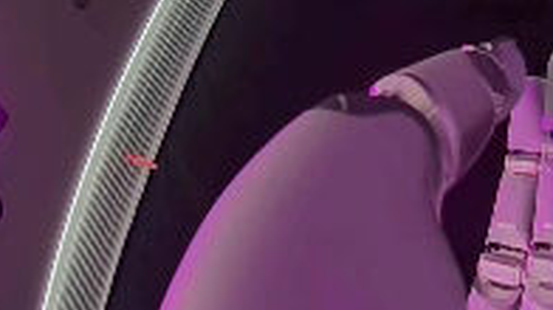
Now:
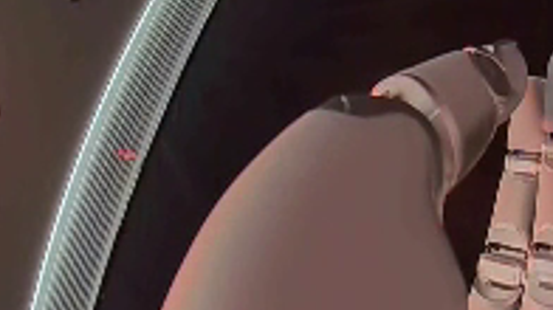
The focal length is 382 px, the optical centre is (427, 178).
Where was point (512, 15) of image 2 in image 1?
[512, 12]
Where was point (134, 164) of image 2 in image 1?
[142, 169]
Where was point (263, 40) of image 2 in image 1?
[269, 42]
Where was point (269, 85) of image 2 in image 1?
[276, 87]
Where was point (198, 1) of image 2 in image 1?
[204, 5]
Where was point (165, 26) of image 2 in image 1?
[171, 31]
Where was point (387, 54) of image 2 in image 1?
[389, 55]
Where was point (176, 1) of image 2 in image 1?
[182, 5]
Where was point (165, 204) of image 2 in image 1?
[173, 207]
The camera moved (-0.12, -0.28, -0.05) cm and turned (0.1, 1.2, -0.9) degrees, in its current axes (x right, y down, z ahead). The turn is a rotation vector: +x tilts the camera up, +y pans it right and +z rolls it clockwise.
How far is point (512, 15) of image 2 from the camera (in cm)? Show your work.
In image 1: (512, 12)
Lens distortion: too large to triangulate
Estimated depth ~ 80.9 cm
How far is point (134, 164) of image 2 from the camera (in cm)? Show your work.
In image 1: (142, 169)
Lens distortion: too large to triangulate
Estimated depth ~ 111.9 cm
